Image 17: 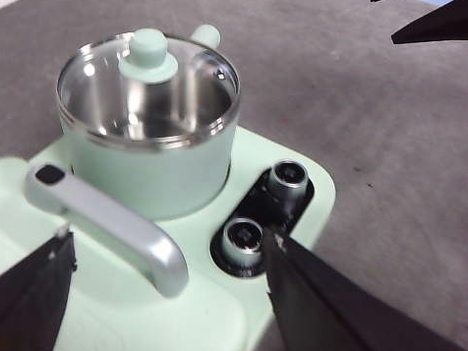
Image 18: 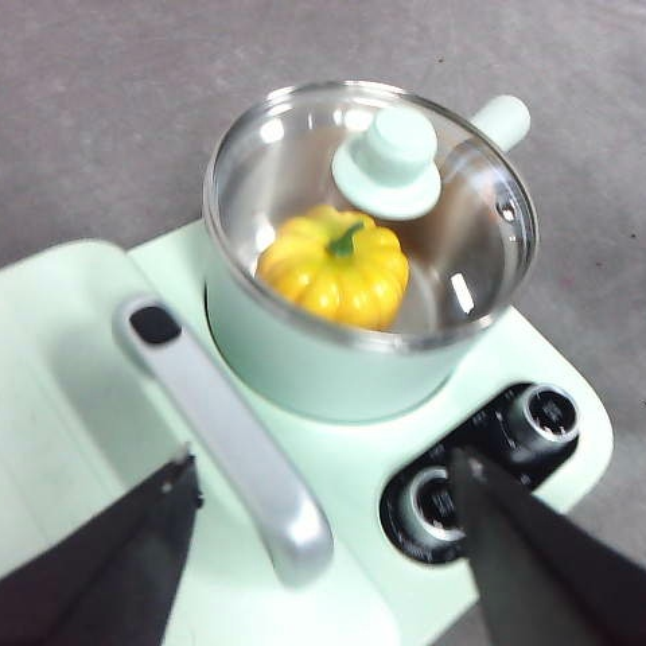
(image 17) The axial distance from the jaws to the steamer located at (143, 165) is 0.203 meters.
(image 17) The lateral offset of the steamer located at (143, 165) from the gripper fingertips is 0.021 meters to the left.
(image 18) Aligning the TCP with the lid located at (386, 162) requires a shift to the right.
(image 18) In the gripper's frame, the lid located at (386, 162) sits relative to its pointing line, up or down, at 0.045 meters up.
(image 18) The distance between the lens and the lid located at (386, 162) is 0.250 meters.
